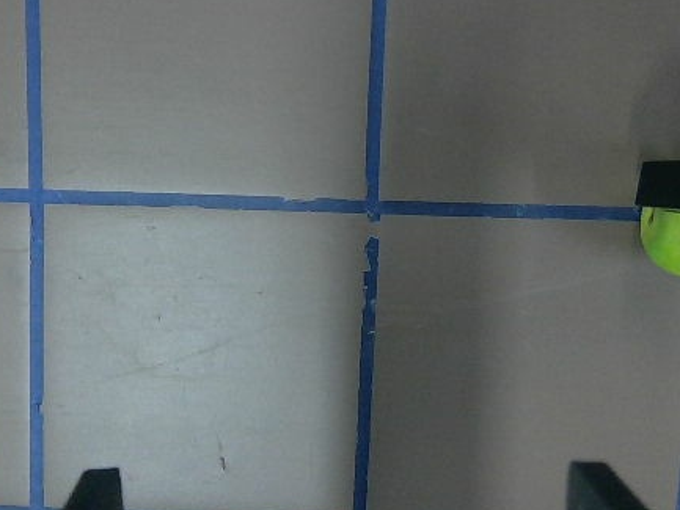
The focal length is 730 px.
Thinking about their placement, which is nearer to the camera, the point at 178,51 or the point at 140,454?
the point at 178,51

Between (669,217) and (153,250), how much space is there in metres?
0.349

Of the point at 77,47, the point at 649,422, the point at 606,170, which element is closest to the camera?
the point at 77,47

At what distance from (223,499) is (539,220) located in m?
0.308

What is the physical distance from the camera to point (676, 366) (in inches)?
21.74

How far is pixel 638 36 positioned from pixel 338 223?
0.794ft

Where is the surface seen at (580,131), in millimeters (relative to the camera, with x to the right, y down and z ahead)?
(167, -87, 518)

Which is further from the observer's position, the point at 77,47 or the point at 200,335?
the point at 200,335

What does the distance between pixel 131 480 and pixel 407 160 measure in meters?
0.311

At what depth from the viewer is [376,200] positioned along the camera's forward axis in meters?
0.517

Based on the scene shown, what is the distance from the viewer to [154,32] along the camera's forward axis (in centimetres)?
48.7

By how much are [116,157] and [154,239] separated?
6.3 cm

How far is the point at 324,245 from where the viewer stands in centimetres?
52.0

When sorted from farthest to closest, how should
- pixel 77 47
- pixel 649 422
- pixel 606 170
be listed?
pixel 649 422, pixel 606 170, pixel 77 47

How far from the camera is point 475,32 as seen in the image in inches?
19.77

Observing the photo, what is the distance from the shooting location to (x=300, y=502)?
0.551 m

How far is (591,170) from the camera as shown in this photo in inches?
20.60

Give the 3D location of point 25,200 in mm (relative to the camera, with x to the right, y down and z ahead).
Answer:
(-222, -39, 500)

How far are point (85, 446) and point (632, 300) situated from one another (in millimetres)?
411

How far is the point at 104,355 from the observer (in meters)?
0.522

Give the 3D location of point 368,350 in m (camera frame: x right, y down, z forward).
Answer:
(0.020, 0.069, 0.535)

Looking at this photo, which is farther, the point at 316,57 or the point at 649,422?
the point at 649,422

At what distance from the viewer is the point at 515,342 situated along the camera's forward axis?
54.1cm
